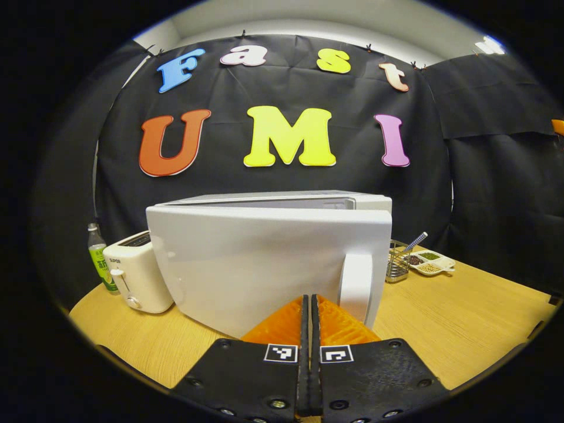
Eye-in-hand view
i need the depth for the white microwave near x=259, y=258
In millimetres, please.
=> Somewhere near 161 millimetres.
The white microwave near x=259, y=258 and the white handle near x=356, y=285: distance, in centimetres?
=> It's about 8.6 centimetres.
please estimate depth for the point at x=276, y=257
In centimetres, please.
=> The point at x=276, y=257 sits about 15.5 centimetres away.
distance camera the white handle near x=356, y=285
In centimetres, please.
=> That's 11.3 centimetres.
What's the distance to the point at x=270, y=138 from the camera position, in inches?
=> Maybe 24.7 inches.
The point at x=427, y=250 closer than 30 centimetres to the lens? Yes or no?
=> no
